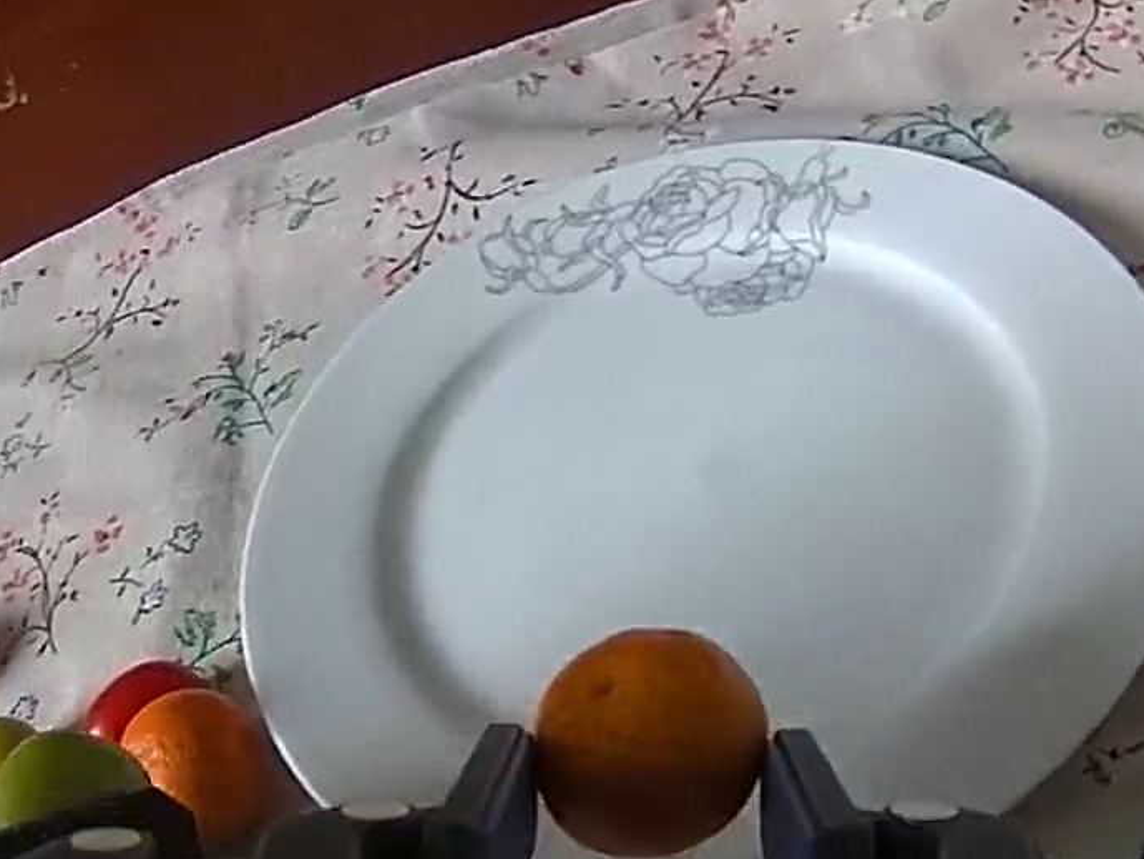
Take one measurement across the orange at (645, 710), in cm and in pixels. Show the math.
Physical size ≈ 2.7 cm
Endpoints: (632, 630), (670, 856)
Apparent size = √((670 - 632)² + (856 - 630)²) = 229 px
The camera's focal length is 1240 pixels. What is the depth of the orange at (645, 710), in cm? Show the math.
Depth = focal length × physical size / apparent size = 1240 × 2.7 / 229 = 14.6 cm
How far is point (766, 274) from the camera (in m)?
0.302
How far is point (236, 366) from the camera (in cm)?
34.9
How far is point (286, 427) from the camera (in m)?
0.324
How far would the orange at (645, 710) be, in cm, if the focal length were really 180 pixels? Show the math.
Depth = focal length × physical size / apparent size = 180 × 2.7 / 229 = 2.1 cm
